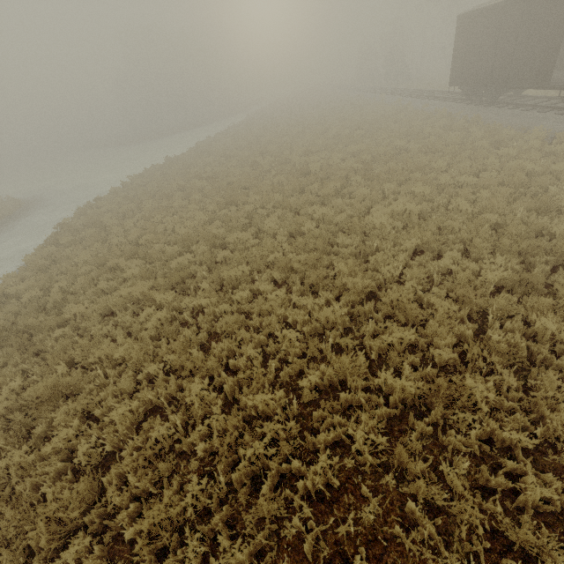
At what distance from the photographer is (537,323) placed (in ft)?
16.0

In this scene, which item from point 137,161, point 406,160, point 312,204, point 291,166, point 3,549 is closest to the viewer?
point 3,549

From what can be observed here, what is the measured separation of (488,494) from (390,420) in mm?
1407

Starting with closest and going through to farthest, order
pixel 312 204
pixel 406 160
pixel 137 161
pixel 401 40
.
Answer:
pixel 312 204
pixel 406 160
pixel 137 161
pixel 401 40

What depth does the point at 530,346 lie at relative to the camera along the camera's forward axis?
4957 mm

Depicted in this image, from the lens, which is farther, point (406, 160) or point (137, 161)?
point (137, 161)

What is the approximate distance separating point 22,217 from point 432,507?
2945 cm

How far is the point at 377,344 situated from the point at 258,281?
376 cm

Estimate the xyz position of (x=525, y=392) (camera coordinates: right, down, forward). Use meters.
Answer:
(3.95, 1.79, 4.57)

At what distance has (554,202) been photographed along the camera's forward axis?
8.24 metres

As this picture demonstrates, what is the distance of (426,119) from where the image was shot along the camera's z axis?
1958 cm

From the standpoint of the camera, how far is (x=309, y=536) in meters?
3.46

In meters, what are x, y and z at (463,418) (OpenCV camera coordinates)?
(2.87, 2.15, 4.45)

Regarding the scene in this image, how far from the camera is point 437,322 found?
572 centimetres

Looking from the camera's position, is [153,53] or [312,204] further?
[153,53]

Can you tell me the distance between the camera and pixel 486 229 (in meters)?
7.31

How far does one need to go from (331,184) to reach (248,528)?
11.8 metres

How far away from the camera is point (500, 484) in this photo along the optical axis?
358cm

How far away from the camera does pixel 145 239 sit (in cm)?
1153

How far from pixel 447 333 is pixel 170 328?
624cm

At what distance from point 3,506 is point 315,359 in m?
5.54

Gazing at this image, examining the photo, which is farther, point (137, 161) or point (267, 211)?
point (137, 161)
